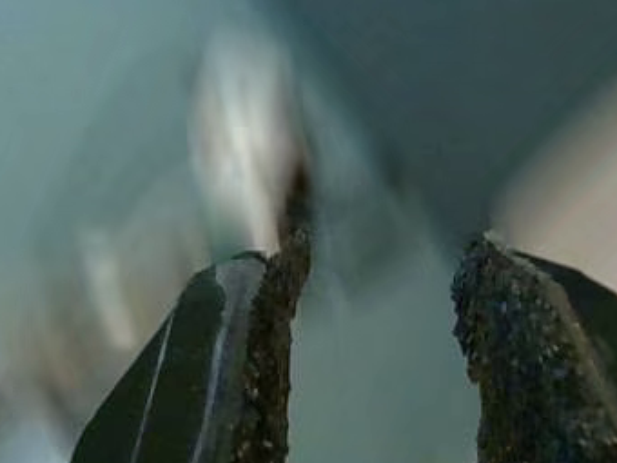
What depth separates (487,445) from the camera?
9.9 centimetres

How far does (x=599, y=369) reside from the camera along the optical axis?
0.07 m

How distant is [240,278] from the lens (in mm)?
85

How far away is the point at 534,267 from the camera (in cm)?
8.9

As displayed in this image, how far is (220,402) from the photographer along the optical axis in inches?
2.79

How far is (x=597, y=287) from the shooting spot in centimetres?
8.2

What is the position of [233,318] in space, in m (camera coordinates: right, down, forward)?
(-0.008, 0.009, 0.079)

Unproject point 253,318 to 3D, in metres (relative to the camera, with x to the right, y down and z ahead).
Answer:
(-0.006, 0.009, 0.080)

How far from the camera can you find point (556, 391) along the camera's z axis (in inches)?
2.95

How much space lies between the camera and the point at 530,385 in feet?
0.27

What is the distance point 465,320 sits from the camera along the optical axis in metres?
0.11

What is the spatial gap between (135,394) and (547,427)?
0.04 m

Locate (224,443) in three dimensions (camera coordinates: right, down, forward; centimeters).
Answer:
(-0.8, 1.9, 6.7)
